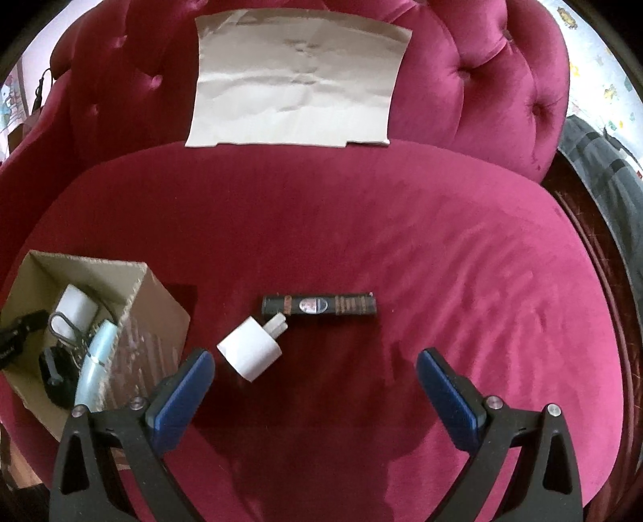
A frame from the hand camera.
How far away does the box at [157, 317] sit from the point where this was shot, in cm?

12.4 centimeters, roughly.

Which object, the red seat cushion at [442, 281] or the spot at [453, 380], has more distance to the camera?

The red seat cushion at [442, 281], I'd say.

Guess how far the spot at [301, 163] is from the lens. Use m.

Approximately 0.270 meters.

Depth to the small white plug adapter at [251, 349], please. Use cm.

The small white plug adapter at [251, 349] sits about 13.4 centimeters away.

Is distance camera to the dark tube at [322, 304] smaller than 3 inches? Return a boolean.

False

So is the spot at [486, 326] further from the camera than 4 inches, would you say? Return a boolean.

True

